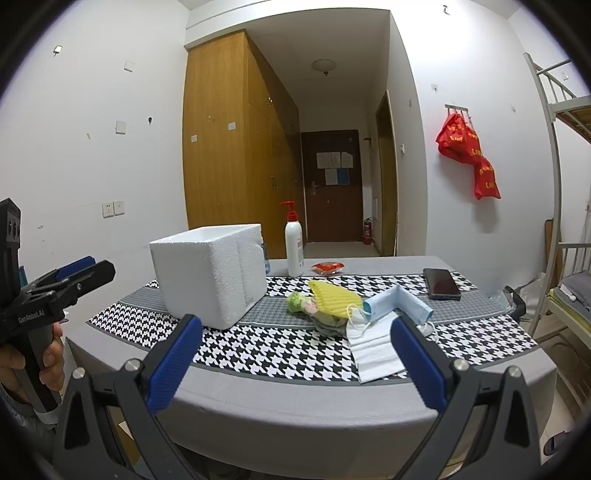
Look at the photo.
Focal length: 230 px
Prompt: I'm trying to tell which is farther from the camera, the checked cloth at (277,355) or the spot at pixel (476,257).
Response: Looks like the spot at pixel (476,257).

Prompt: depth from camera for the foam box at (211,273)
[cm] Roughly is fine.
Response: The foam box at (211,273) sits about 34 cm away.

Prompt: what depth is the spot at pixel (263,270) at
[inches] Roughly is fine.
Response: 20 in.

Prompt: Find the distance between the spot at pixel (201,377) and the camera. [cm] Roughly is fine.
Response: The camera is 26 cm from the spot at pixel (201,377).

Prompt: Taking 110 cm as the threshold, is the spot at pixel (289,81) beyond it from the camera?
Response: Yes

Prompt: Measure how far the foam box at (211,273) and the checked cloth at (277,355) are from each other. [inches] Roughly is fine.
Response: Approximately 6 in.

